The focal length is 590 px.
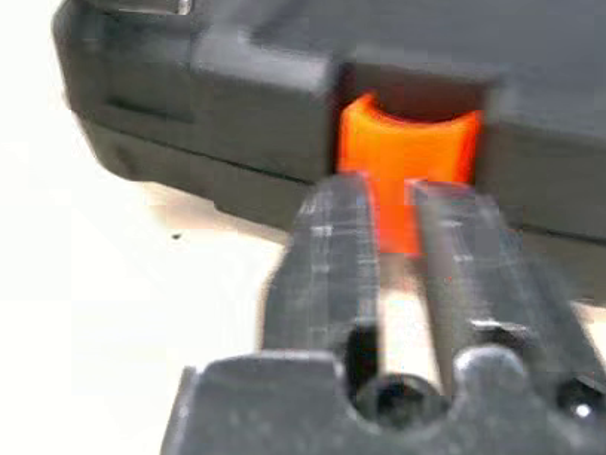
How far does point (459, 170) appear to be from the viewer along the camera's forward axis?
12.6 centimetres

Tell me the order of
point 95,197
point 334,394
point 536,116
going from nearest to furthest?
point 334,394, point 536,116, point 95,197

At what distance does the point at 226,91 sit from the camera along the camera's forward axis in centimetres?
14.4

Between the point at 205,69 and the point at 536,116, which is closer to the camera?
the point at 536,116

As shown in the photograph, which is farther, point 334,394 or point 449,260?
point 449,260

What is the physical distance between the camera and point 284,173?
0.502ft

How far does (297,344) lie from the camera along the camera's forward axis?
66mm

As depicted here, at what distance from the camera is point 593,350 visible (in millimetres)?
66

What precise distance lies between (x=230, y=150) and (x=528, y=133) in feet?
0.253

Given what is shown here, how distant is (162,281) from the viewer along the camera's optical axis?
0.162m

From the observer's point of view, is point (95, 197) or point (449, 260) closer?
point (449, 260)

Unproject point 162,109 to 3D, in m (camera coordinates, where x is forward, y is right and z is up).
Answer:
(0.163, -0.038, 0.033)

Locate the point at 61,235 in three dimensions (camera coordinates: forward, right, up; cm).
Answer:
(17.7, -7.0, -0.2)

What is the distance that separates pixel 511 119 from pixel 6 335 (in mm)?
129

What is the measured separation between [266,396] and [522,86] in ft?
0.314

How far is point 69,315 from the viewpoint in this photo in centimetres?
15.5

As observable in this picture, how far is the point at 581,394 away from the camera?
0.198ft

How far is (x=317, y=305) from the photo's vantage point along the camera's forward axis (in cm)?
6.9

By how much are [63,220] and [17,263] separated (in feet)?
0.063

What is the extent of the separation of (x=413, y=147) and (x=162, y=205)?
92 mm

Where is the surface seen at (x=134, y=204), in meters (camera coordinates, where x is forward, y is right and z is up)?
(0.187, -0.052, 0.008)

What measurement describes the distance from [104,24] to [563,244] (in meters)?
0.132

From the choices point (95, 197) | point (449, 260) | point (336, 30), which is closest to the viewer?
point (449, 260)
